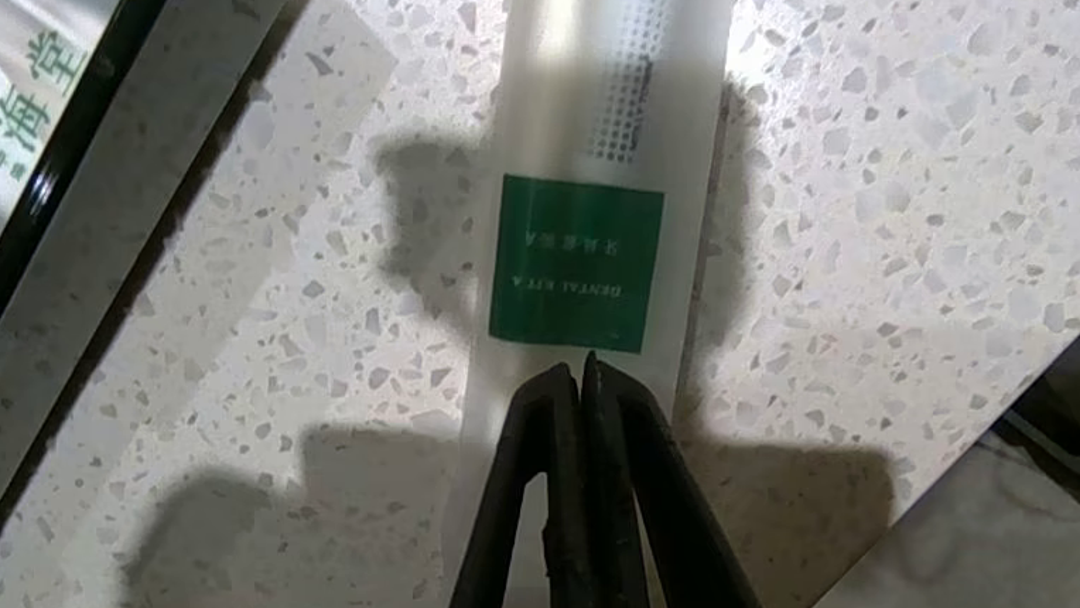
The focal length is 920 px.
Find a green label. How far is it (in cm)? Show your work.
Pixel: (578, 260)
Edge pixels: (495, 256), (655, 275)
Apparent size = √((655 - 495)² + (275 - 256)²) = 161 px
Real size ≈ 2.8 cm
Depth = focal length · real size / apparent size = 920 · 2.8 / 161 = 16.0 cm
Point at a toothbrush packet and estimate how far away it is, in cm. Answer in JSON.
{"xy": [609, 78], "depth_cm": 14.9}
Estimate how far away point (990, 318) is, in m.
0.17
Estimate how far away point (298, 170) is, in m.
0.17
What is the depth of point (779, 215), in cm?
16.4
